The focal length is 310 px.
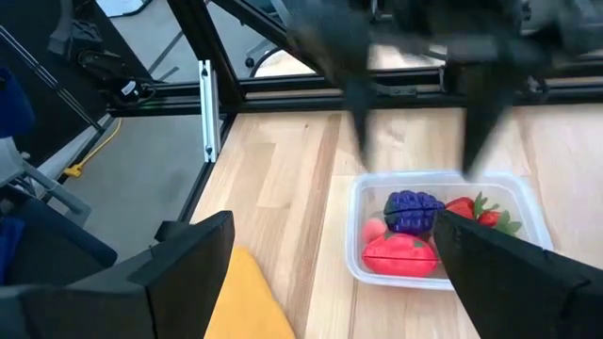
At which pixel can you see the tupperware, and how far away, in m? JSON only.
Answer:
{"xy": [362, 202], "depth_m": 0.335}

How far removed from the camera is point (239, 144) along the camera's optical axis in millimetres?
481

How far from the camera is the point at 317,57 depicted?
0.190 metres

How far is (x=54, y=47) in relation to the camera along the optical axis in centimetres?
46.7

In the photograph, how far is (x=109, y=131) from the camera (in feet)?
6.613

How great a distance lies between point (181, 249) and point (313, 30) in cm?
14.2

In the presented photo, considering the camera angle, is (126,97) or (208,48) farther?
(126,97)

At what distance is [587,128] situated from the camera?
37.1cm

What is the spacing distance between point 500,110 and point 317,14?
128 millimetres

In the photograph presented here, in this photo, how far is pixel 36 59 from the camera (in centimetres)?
174.2

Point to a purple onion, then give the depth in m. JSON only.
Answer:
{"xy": [413, 212], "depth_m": 0.306}

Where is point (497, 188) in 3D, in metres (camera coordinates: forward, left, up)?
(0.310, -0.200, -0.018)

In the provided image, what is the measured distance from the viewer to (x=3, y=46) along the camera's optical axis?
5.293 ft

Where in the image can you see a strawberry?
(466,210)

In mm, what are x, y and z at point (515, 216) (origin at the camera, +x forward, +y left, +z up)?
(295, -208, -44)

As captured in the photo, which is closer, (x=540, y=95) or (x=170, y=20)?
(x=540, y=95)

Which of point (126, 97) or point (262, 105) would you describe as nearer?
point (262, 105)

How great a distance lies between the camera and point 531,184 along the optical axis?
342 millimetres

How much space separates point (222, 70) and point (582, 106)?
49.4 centimetres

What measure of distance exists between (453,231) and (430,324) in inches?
9.30
